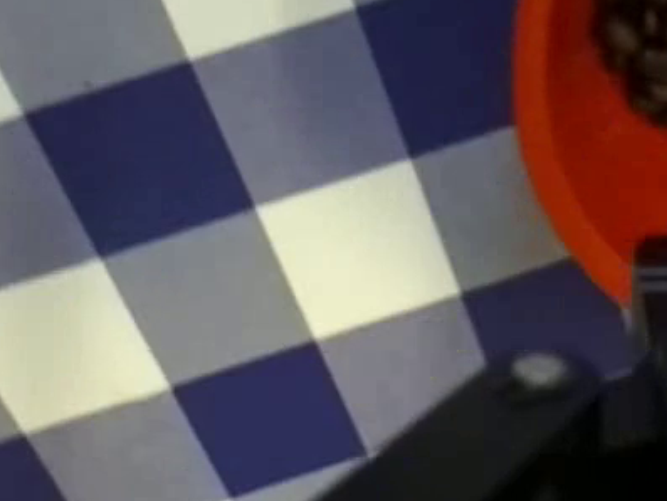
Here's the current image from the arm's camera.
Query: What's the range from the camera to pixel <609, 315>? A rough figure will do. Tell me briefly.
Result: That's 33cm.
Query: Distance from camera: which is greater, pixel <521, 116> or pixel <276, 453>? Tell me briefly.
Result: It would be pixel <276, 453>.
Query: How far away does pixel <113, 296> sit from the point where this was shot? A rough figure will do. Tell me briefly.
Result: Roughly 33cm from the viewpoint.
Query: For this image, determine the depth of pixel <316, 170>. A rough figure will do. Tell me briefly.
Result: 31cm or so.
Query: Give me the depth of pixel <49, 74>. A rough figure will do. Tell me briefly.
Result: That's 29cm.
Query: What distance separates pixel <115, 189> from the camera? A rough figure will do. Tell me briefly.
Result: Its depth is about 31cm.
Query: What is the distance between pixel <49, 74> and pixel <521, 116>, measured point to point? A rough figure will do. Tell me briefly.
Result: It's about 11cm.
